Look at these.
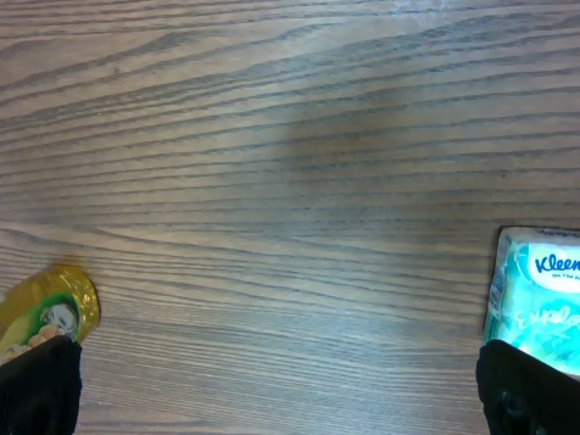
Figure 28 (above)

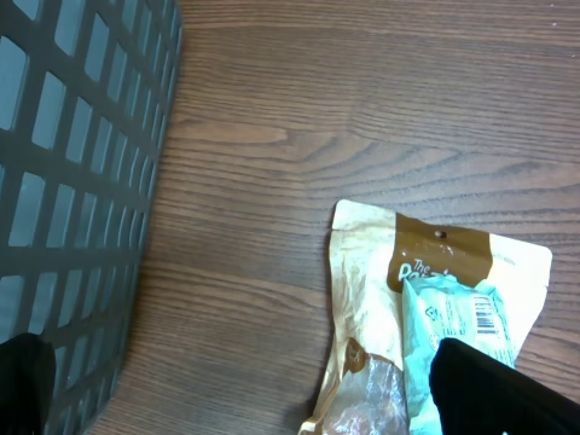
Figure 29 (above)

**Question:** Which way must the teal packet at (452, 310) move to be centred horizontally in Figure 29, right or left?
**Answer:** left

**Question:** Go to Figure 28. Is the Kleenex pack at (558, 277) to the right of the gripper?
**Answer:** Yes.

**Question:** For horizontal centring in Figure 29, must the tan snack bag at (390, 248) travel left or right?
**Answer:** left

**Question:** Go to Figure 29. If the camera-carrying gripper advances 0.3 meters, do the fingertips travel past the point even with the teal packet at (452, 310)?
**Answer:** Yes.

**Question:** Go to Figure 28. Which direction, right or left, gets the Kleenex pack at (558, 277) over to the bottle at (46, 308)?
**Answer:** left

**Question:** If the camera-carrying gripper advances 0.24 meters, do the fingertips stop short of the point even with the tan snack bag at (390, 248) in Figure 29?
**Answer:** No.

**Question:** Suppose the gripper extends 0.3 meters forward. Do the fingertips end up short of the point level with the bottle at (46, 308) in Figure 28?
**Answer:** No.

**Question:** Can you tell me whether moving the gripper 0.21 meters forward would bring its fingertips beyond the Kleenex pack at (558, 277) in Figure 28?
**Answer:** Yes.

